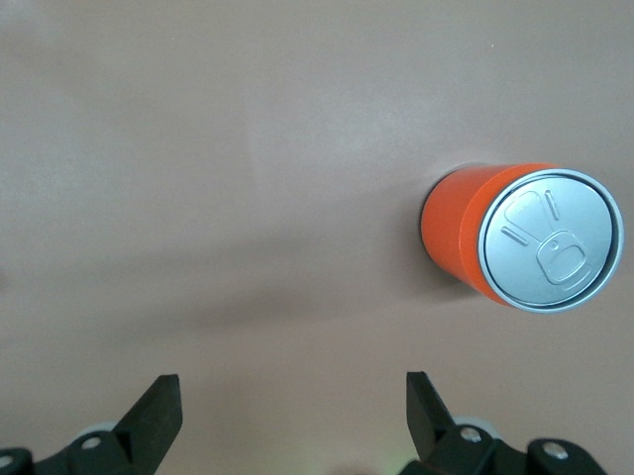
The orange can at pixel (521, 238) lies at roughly 42 centimeters from the camera.
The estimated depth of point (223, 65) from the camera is 58 centimeters.
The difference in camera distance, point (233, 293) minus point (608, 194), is 22 centimeters.
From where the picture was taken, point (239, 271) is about 64 centimeters away.
